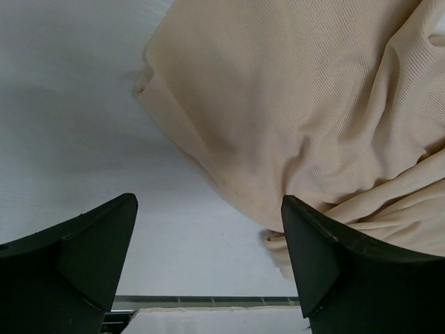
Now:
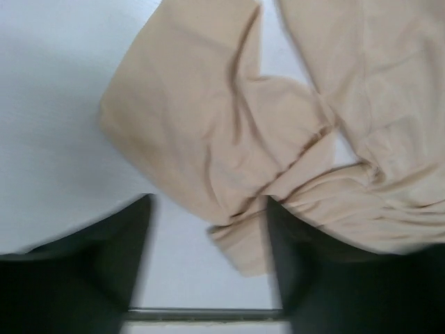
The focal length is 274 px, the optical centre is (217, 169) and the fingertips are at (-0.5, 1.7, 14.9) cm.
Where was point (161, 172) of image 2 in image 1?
[223, 170]
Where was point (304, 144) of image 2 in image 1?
[430, 147]
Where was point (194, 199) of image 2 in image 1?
[257, 202]
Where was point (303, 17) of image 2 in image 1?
out of view
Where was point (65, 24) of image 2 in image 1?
out of view
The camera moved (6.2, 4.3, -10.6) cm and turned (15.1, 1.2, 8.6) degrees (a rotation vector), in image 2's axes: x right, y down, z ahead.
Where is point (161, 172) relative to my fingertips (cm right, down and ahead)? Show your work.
Same point in image 1: (223, 170)
Lens distortion: small
With the camera's turn undone = (223, 170) rotated by (-15.1, -1.2, -8.6) degrees = (223, 243)
Parallax in y = 243 - 172 = 71 px
Pixels from centre = 243 - 169 = 74 px
Depth = (focal length · move down - pixels from centre · move ahead) / parallax = (274 · 4.3 - 74 · (-10.6)) / 71 = (1178.2 - (-784.4)) / 71 = 1962.6 / 71 = 27.6 cm
Right of the camera = (x - centre x) · depth / focal length = (161 - 217) · 27.6 / 274 = -5.6 cm
Down from the camera = (y - centre y) · depth / focal length = (172 - 169) · 27.6 / 274 = 0.3 cm
Offset = (right, down, depth) - fingertips = (-5.6, 0.3, 27.6) - (-0.5, 1.7, 14.9) = (-5.1, -1.4, 12.7) cm
Between the fingers? no
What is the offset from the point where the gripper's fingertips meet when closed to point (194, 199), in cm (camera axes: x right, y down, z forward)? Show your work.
Same point in image 1: (257, 202)
Lens distortion: small
With the camera's turn undone = (257, 202) rotated by (-15.1, -1.2, -8.6) degrees = (264, 272)
Parallax in y = 272 - 199 = 73 px
Pixels from centre = 272 - 169 = 103 px
Depth = (focal length · move down - pixels from centre · move ahead) / parallax = (274 · 4.3 - 103 · (-10.6)) / 73 = (1178.2 - (-1091.8)) / 73 = 2270 / 73 = 31.1 cm
Right of the camera = (x - centre x) · depth / focal length = (194 - 217) · 31.1 / 274 = -2.6 cm
Down from the camera = (y - centre y) · depth / focal length = (199 - 169) · 31.1 / 274 = 3.4 cm
Offset = (right, down, depth) - fingertips = (-2.6, 3.4, 31.1) - (-0.5, 1.7, 14.9) = (-2.1, 1.7, 16.2) cm
Between the fingers? no
